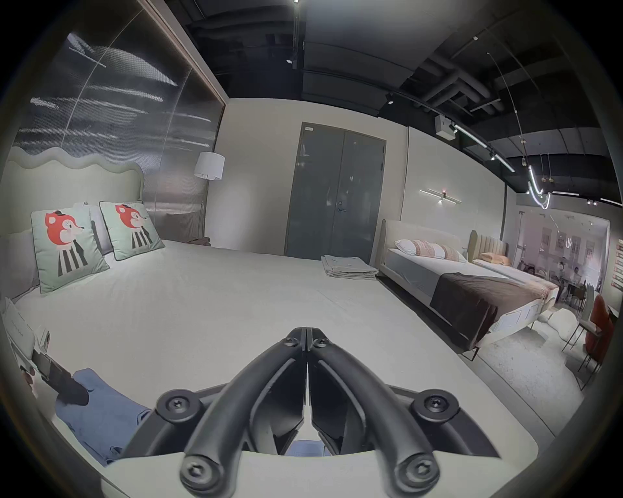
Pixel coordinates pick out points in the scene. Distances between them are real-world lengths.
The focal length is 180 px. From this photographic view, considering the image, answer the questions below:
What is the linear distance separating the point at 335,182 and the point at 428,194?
1.767 metres

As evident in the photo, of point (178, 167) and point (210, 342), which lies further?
point (178, 167)

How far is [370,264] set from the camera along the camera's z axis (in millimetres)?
3053

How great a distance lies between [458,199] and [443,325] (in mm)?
2943

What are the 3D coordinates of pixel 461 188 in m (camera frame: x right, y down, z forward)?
(3.128, -1.291, 2.875)

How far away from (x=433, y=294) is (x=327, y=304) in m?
1.425

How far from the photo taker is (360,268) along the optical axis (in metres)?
1.052

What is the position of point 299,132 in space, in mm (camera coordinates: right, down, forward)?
(-193, -1869, 2537)

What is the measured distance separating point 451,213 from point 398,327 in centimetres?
361.7

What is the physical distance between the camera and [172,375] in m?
0.235

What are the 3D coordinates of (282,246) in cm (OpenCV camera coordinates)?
(-45.7, -5.8, 287.2)

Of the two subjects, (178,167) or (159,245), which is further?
(178,167)

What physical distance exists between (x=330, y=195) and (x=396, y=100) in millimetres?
2435

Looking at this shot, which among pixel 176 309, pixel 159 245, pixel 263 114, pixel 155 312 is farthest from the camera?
pixel 263 114

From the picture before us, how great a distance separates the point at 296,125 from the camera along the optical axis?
8.233ft

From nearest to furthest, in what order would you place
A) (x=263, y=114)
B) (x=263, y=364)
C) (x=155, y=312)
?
(x=263, y=364), (x=155, y=312), (x=263, y=114)

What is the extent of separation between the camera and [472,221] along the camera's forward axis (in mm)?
3035

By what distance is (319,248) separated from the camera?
9.608 ft

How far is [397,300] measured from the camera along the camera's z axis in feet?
2.535

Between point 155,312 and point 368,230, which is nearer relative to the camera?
point 155,312

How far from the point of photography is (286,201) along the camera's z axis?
2742 millimetres

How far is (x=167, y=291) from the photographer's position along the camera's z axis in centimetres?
52.3

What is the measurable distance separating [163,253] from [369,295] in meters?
1.198
